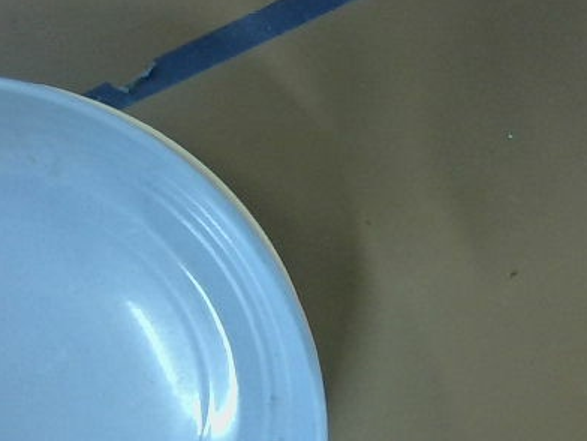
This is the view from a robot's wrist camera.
<question>The surface at (119, 354) and the surface at (328, 410): distance (meters)?</question>
<answer>approx. 0.076 m</answer>
<question>what's the real distance the surface at (80, 273) to the surface at (315, 362)
Report lengths in meters.</question>
<answer>approx. 0.085 m</answer>
<question>Guess how far the surface at (315, 362) is from the lens. Report lengths in meters.</question>
<answer>approx. 0.211 m</answer>
<question>What's the camera depth reading for the surface at (32, 297) (meters)?</question>
<answer>approx. 0.234 m</answer>
<question>The surface at (119, 354) — depth (meters)?</question>
<answer>approx. 0.238 m</answer>
